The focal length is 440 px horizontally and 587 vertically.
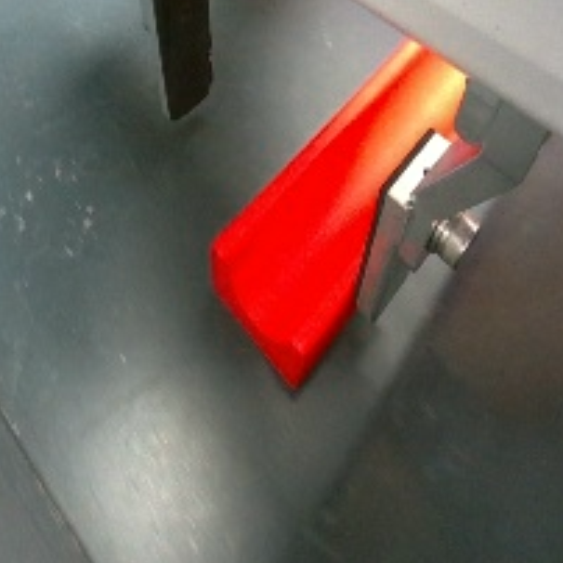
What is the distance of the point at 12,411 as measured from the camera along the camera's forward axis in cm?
12.8

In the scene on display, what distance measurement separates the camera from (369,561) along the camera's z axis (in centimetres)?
10.0

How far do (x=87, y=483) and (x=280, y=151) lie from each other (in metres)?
0.112

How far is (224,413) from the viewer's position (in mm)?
134

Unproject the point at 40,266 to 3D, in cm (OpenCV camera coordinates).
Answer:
(-8.4, -0.4, 14.6)

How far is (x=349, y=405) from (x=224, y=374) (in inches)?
1.58

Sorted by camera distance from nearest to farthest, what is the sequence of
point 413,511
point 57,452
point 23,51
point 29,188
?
point 413,511 < point 57,452 < point 29,188 < point 23,51

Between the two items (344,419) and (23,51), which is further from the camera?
(23,51)

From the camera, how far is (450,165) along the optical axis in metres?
0.102

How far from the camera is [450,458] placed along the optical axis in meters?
0.106

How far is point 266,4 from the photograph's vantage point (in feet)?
0.679

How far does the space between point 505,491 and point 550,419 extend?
16 mm

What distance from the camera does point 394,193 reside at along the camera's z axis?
0.107 metres

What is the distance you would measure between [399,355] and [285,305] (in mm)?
44

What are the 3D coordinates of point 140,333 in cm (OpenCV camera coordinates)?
(-4.6, 1.3, 14.1)

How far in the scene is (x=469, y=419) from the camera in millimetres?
109

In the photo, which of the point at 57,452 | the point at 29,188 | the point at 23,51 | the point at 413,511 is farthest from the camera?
the point at 23,51

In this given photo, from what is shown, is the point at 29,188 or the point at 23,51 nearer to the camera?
the point at 29,188

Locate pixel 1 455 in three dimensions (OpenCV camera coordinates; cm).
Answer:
(-7.3, 3.4, 10.9)

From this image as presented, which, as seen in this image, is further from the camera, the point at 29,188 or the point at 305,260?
the point at 29,188

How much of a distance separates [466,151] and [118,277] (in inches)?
4.37

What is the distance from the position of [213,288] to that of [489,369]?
83 mm

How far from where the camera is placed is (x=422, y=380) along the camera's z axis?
0.126 m
